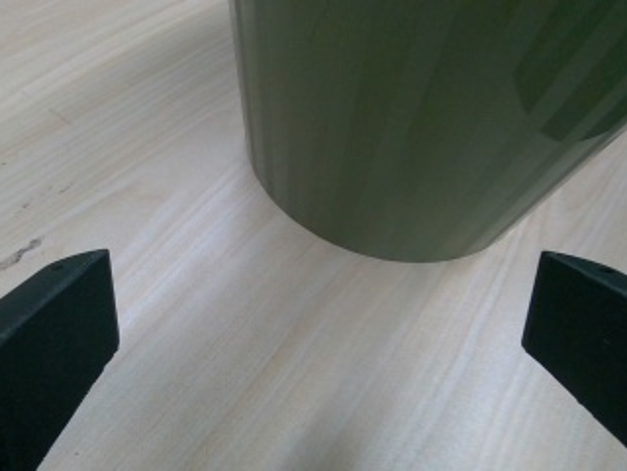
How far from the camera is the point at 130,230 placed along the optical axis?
7.73 inches

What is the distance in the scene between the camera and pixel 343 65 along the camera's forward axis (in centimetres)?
12.6

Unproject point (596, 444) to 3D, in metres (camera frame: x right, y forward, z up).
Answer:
(0.108, 0.170, -0.080)

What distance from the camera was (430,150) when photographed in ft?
0.463

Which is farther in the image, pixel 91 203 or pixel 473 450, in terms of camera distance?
pixel 91 203

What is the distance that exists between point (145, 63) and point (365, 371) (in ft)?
0.758

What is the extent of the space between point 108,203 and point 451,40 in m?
0.169

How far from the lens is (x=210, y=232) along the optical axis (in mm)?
202

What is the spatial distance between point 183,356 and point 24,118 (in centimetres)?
17.1

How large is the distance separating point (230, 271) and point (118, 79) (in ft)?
0.509

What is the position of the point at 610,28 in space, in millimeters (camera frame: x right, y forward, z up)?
(68, 102, 47)

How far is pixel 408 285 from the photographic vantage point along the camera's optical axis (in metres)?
0.200

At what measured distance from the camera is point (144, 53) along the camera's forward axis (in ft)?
0.895

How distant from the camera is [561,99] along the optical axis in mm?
120

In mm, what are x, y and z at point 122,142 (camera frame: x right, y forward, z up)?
(-106, 227, 52)

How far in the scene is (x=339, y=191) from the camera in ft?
0.571

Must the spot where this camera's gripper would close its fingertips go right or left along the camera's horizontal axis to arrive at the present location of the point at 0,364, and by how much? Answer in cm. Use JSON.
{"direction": "left", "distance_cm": 4.2}

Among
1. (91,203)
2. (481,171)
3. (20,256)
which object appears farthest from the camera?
(91,203)

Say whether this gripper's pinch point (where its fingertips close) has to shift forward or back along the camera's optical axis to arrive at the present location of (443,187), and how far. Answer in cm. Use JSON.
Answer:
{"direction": "forward", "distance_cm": 4.3}

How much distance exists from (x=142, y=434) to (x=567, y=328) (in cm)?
14.0

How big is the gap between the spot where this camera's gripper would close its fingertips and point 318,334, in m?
0.077

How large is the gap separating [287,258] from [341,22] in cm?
11.0

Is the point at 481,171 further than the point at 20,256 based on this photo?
No

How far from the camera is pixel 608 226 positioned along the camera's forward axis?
23.6 centimetres

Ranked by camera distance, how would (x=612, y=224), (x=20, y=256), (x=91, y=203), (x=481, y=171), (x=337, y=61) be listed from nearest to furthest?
(x=337, y=61), (x=481, y=171), (x=20, y=256), (x=91, y=203), (x=612, y=224)

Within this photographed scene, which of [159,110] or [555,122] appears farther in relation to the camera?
[159,110]

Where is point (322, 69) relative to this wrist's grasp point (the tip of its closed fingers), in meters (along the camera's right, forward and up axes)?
(0.001, 0.019, 0.058)
